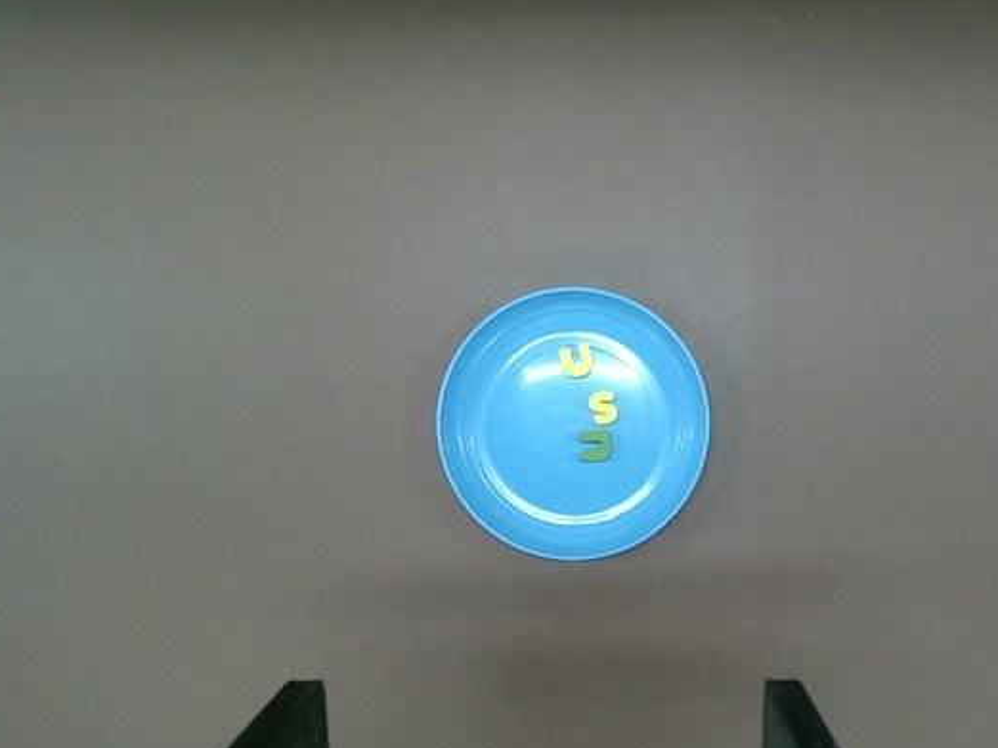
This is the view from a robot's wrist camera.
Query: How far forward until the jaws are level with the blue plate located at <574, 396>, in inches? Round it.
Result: 16
